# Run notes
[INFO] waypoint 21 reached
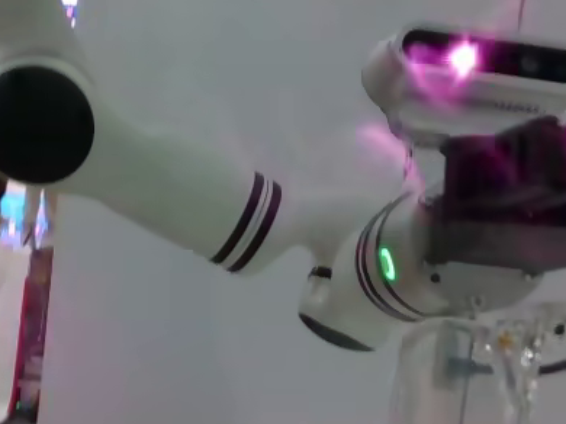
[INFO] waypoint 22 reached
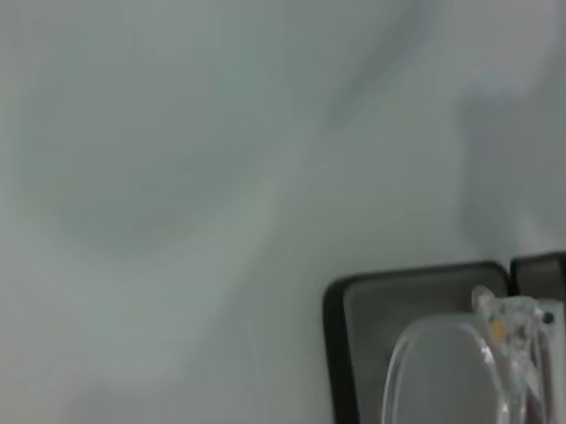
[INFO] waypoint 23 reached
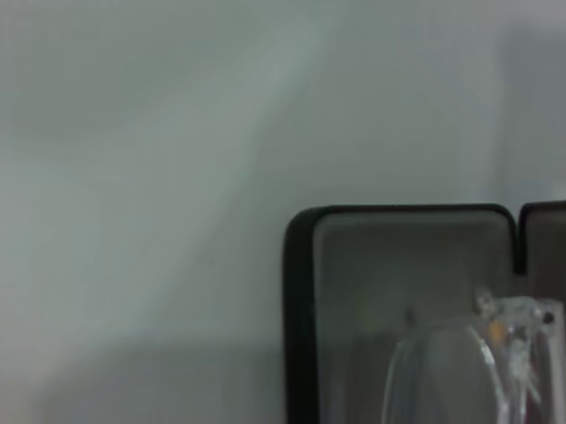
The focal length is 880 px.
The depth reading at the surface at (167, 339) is 0.22 m.
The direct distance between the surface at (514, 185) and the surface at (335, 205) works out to 0.06 m.
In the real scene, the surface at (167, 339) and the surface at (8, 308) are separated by 0.04 m, point to point.
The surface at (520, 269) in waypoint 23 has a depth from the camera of 0.25 m.
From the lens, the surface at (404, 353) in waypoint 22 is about 0.30 m away.
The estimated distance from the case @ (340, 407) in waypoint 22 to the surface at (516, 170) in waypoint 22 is 0.12 m.
